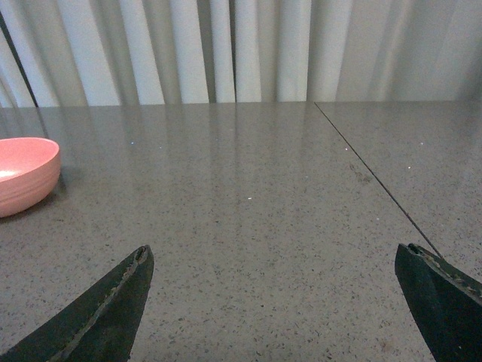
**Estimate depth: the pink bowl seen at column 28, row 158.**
38.3 centimetres, roughly.

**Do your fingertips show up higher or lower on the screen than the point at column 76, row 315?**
The fingertips are higher in the 2D image.

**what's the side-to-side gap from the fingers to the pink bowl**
Close to 28.3 centimetres to the left.

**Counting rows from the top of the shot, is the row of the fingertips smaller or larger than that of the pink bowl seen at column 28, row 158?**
The row number is larger for the fingertips.

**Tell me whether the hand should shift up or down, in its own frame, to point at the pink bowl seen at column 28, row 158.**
It's down.

